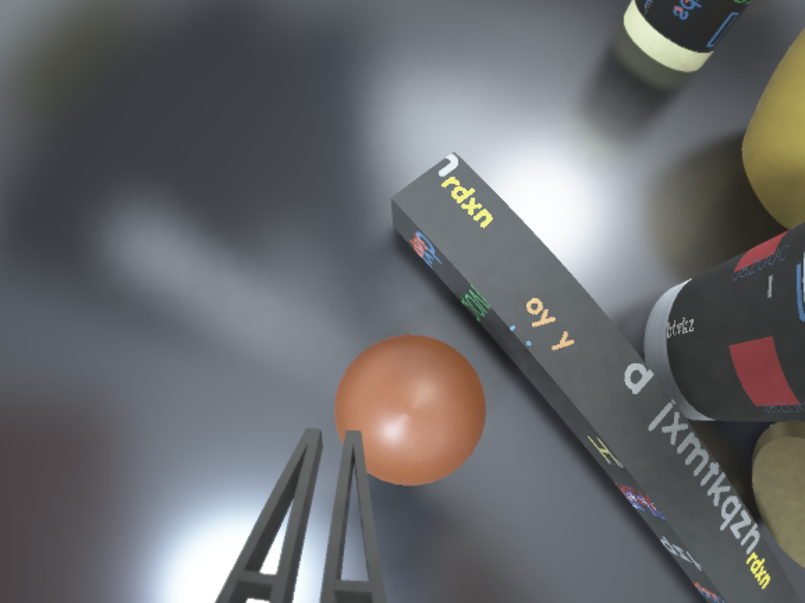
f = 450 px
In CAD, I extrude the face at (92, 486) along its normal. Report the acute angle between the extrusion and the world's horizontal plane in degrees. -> about 90 deg
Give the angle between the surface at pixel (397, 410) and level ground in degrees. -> about 9 deg
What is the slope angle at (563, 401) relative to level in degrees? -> about 89 deg
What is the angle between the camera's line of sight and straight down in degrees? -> about 13 deg
